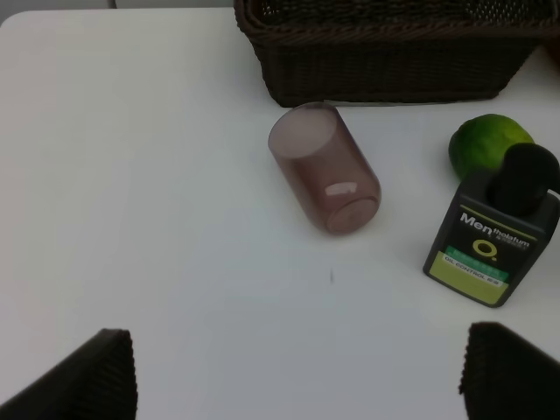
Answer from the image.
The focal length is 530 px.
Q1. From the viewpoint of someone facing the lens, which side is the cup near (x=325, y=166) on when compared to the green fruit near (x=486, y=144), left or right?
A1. Right.

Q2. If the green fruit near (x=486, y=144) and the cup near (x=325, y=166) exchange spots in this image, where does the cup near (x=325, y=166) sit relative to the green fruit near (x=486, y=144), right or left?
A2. Right.

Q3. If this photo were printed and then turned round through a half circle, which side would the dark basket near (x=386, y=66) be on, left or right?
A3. Left.

